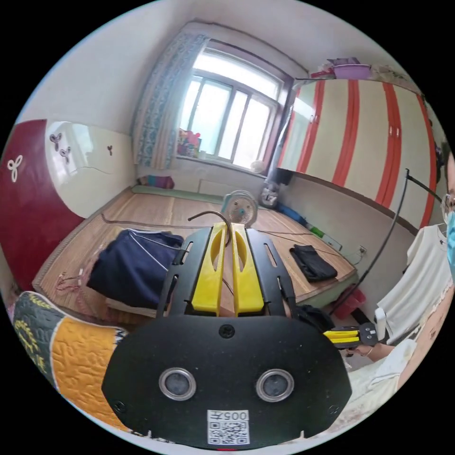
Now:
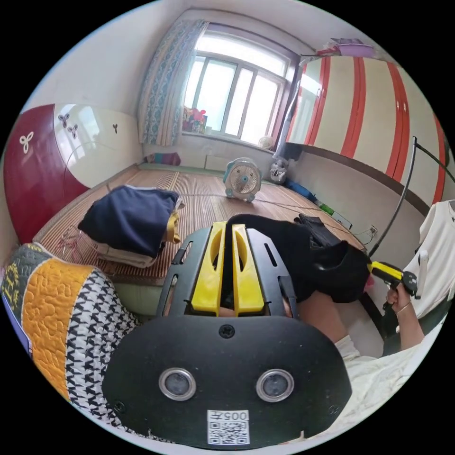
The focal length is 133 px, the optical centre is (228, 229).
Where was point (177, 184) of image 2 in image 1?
[174, 213]
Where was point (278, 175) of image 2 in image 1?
[270, 200]
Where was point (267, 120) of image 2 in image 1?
[258, 144]
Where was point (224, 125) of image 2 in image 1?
[218, 149]
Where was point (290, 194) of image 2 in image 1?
[282, 219]
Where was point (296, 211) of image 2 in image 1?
[290, 239]
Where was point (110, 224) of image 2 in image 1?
[124, 284]
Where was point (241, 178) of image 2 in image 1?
[238, 211]
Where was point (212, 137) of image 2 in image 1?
[206, 162]
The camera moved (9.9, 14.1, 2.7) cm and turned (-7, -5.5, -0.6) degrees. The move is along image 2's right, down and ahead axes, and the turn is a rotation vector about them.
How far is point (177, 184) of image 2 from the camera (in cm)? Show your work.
Same point in image 1: (174, 213)
Lens distortion: too large to triangulate
Estimated depth ≈ 121.0 cm
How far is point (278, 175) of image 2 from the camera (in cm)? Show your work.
Same point in image 1: (270, 200)
Lens distortion: too large to triangulate
Estimated depth ≈ 210.2 cm
